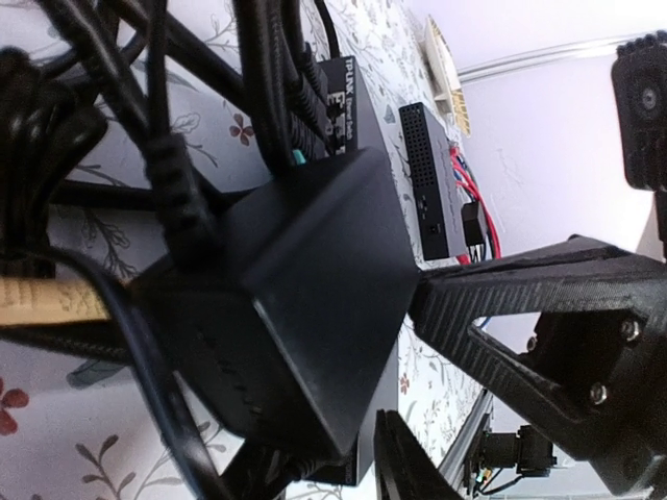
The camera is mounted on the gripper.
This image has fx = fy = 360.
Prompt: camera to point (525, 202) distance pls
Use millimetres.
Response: 689 millimetres

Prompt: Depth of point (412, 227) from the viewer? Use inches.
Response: 12.4 inches

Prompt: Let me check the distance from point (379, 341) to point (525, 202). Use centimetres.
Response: 76.3 centimetres

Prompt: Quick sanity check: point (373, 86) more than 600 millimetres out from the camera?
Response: no

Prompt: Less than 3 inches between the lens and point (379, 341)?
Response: yes

